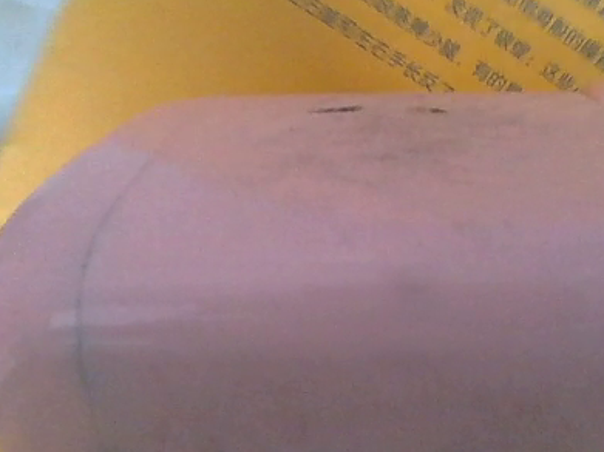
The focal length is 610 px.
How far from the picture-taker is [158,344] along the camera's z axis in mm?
49

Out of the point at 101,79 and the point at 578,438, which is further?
the point at 101,79

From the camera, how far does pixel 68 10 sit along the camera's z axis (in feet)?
0.37

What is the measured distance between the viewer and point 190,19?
110 mm

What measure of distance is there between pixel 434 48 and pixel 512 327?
0.07 metres

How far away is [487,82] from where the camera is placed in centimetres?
11.0

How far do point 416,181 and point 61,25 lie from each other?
3.42 inches

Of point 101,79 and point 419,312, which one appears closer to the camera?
point 419,312

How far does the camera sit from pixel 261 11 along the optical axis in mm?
108

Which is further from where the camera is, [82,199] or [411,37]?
[411,37]

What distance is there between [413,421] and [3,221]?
0.357 ft

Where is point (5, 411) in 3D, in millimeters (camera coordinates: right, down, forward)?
(-25, 15, 53)

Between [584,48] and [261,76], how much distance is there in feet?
0.20

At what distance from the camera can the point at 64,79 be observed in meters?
0.12

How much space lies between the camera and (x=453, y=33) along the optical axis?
0.349 feet

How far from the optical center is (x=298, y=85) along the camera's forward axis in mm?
113

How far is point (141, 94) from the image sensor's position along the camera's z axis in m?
0.12

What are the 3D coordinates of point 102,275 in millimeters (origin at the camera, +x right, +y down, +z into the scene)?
(-16, 4, 51)

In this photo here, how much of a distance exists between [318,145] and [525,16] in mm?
64

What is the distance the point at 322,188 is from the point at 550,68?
2.89 inches

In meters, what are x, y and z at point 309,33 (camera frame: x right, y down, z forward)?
(0.001, -0.035, 0.109)
